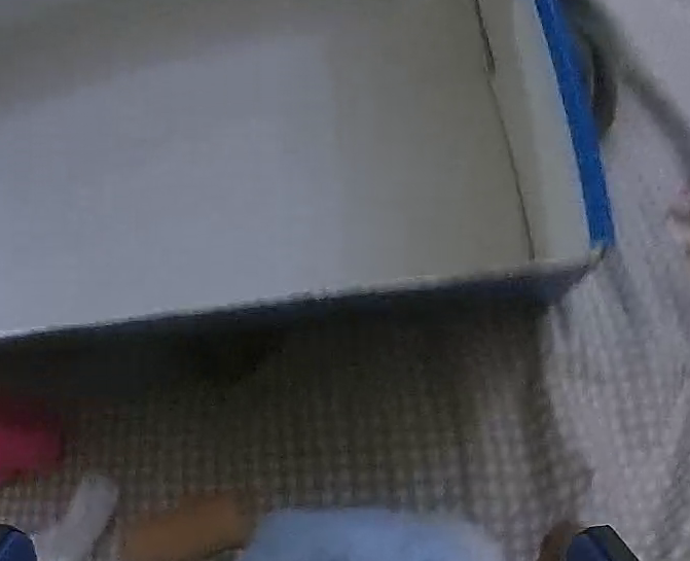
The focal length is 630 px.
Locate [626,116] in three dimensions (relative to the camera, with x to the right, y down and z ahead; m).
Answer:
(0.148, -0.089, 0.304)

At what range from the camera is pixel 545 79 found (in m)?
0.179

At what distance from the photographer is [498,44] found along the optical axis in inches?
10.46

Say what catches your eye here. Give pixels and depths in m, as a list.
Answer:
- tan roll (187, 528): 0.228 m

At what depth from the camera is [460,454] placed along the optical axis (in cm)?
23.3

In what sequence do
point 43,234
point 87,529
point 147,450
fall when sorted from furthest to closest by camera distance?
point 43,234 > point 147,450 > point 87,529

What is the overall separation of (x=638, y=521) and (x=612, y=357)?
7.0 cm

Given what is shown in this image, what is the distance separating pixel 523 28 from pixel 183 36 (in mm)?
199

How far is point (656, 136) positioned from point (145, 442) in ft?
0.955

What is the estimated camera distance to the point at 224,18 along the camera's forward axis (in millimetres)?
318

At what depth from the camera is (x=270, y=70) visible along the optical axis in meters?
0.306

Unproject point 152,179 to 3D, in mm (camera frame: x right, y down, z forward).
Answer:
(-96, -52, 307)

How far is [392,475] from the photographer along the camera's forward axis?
234mm

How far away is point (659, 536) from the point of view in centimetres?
18.8

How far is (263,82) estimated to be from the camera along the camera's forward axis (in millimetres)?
305

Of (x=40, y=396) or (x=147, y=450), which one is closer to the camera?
(x=147, y=450)

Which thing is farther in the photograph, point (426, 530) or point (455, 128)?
point (455, 128)

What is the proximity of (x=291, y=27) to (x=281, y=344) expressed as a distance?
6.40 inches
